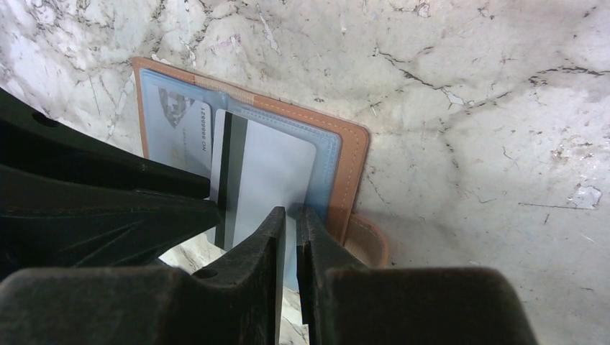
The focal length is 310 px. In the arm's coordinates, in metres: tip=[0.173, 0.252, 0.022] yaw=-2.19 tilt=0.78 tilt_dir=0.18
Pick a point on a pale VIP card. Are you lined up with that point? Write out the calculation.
Pale VIP card: at (178, 118)
Going straight down, the gripper lands at: (306, 204)
Offset right in the picture ≈ -0.083 m
Offset up in the picture ≈ 0.037 m
Picture right, in the arm's axes = (cos(yaw), sin(yaw)) = (cos(-2.19), sin(-2.19)) = (-0.580, -0.814)
Picture up, in the arm's axes = (-sin(yaw), cos(yaw)) = (0.814, -0.580)
Move = offset right × picture right + offset up × picture up = -0.083 × (-0.580, -0.814) + 0.037 × (0.814, -0.580) = (0.078, 0.046) m
Target = tip + move = (0.173, 0.252) + (0.078, 0.046) = (0.251, 0.298) m
Length of the move = √(0.078² + 0.046²) = 0.091 m
Lined up (within 0.02 m)? 0.091 ≥ 0.02, so no
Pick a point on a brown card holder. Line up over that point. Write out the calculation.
Brown card holder: at (354, 233)
Going straight down, the gripper lands at: (306, 204)
Offset right in the picture ≈ 0.028 m
Offset up in the picture ≈ -0.006 m
Picture right, in the arm's axes = (cos(yaw), sin(yaw)) = (cos(-2.19), sin(-2.19)) = (-0.580, -0.814)
Picture up, in the arm's axes = (-sin(yaw), cos(yaw)) = (0.814, -0.580)
Move = offset right × picture right + offset up × picture up = 0.028 × (-0.580, -0.814) + (-0.006) × (0.814, -0.580) = (-0.021, -0.019) m
Target = tip + move = (0.173, 0.252) + (-0.021, -0.019) = (0.152, 0.233) m
Length of the move = √((-0.021)² + (-0.019)²) = 0.028 m
Lined up already (within 0.02 m)? 0.028 ≥ 0.02, so no
